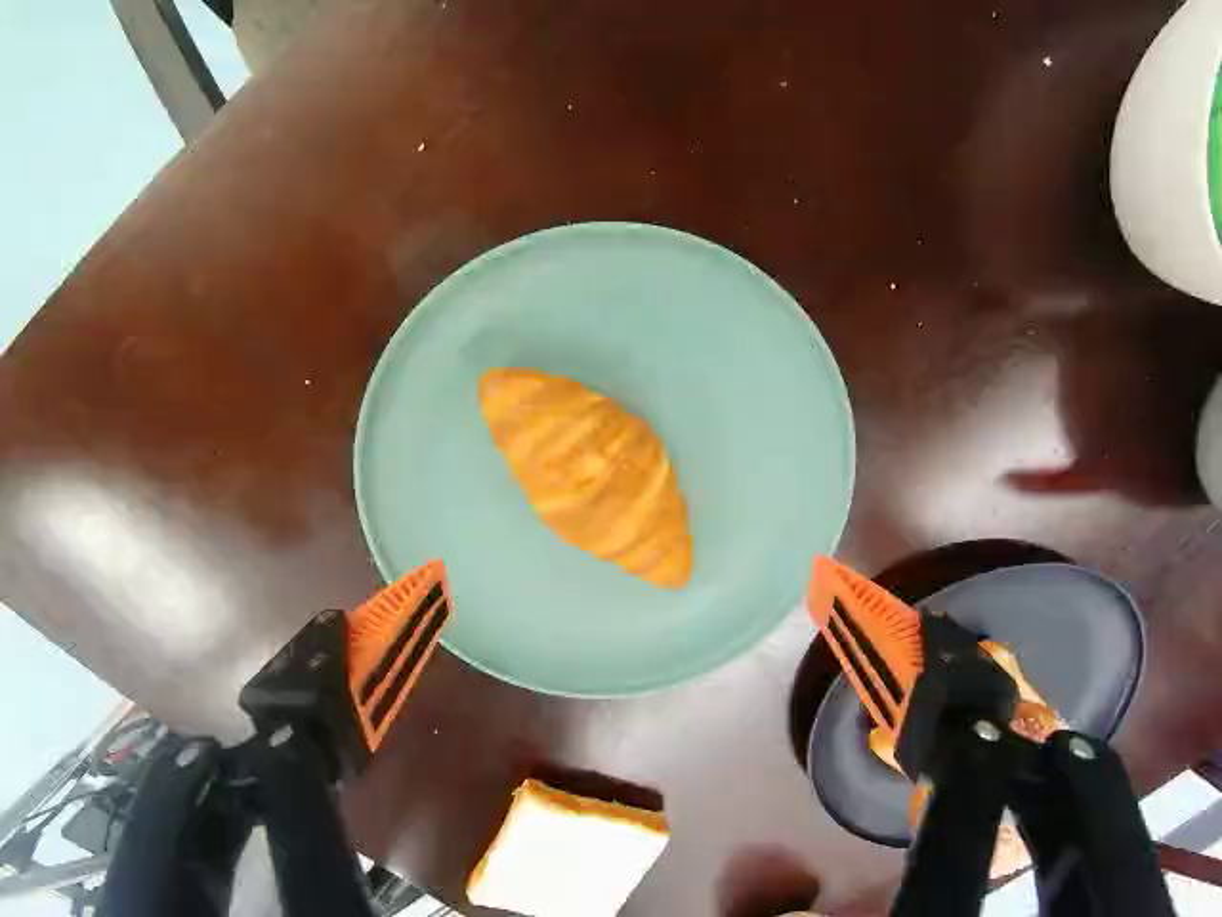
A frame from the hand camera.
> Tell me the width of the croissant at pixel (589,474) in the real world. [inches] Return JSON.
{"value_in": 2.6}
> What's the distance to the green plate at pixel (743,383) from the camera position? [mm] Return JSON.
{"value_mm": 236}
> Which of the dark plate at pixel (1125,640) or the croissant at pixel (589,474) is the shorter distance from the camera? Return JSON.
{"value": "croissant"}
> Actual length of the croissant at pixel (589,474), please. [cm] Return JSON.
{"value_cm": 12.6}
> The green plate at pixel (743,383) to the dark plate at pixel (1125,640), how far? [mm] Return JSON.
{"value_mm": 350}
